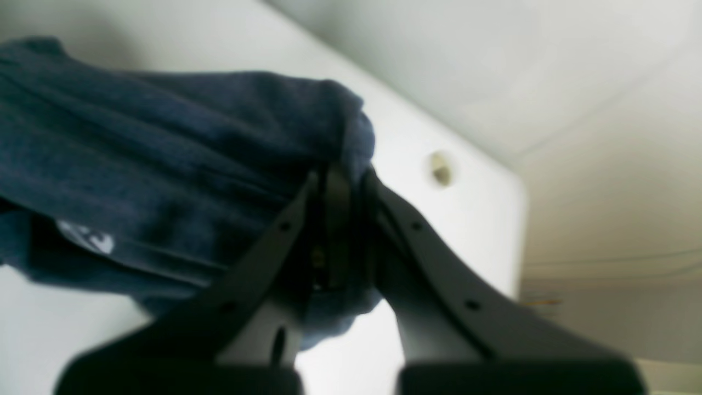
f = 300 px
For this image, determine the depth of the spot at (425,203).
about 49.9 centimetres

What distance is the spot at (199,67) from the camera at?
about 39.1 centimetres

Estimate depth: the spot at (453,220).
about 51.8 centimetres

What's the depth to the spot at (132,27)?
about 37.1 centimetres

